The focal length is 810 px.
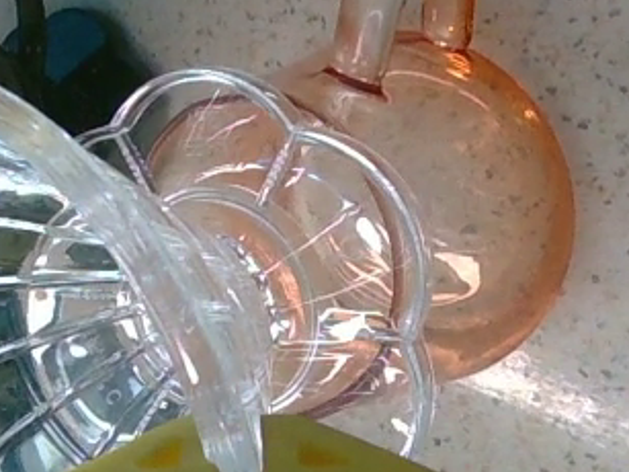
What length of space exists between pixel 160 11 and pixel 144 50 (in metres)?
0.017

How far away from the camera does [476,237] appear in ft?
0.701

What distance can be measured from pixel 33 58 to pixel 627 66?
0.189 metres

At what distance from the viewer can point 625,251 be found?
0.226 metres

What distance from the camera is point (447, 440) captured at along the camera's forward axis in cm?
26.3

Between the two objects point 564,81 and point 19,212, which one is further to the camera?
point 564,81

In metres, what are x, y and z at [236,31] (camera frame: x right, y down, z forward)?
(-0.027, -0.071, 0.274)

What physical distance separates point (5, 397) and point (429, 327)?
113 millimetres

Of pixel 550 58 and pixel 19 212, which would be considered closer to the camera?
pixel 19 212

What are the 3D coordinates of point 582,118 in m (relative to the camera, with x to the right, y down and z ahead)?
(0.073, -0.033, 0.224)

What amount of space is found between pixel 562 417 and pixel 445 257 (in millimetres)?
67

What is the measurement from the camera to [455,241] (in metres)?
0.213

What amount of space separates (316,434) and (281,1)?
203 mm

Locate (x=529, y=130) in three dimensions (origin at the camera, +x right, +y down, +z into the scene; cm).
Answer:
(5.6, -2.8, 21.4)

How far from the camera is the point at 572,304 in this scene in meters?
0.236

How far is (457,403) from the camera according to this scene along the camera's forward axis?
259mm

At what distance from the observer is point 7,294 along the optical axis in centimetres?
13.7

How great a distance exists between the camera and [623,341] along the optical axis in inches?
9.09

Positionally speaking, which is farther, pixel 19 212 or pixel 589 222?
pixel 589 222

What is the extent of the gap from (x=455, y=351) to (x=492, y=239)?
0.105 ft

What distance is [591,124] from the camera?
22.4 cm
